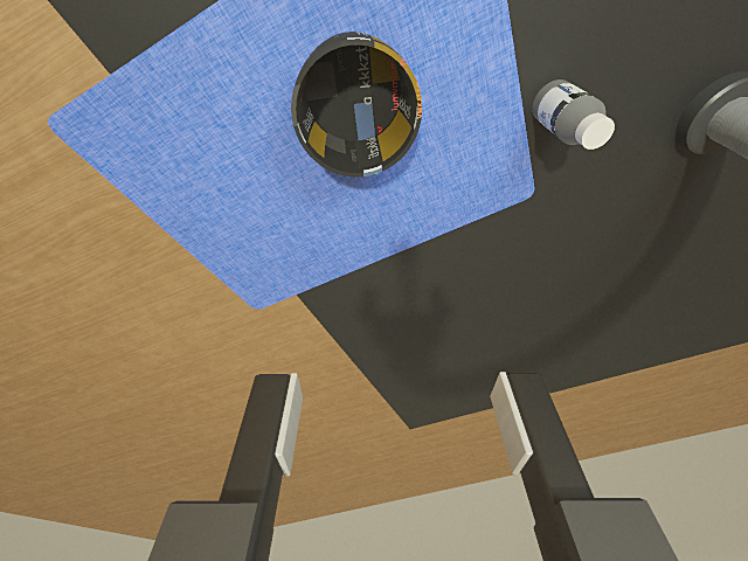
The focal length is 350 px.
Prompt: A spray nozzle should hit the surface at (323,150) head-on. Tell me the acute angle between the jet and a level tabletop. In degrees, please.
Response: 4

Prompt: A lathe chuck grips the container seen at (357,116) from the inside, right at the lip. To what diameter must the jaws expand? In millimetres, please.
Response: 113

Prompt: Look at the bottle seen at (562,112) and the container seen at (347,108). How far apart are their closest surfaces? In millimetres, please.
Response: 147

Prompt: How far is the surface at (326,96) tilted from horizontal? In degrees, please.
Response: 0

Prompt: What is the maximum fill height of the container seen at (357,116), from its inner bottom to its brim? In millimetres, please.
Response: 70

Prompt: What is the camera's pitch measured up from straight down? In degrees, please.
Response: 44

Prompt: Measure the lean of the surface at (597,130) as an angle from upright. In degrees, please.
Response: 90

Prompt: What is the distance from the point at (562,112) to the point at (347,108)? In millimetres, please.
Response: 224

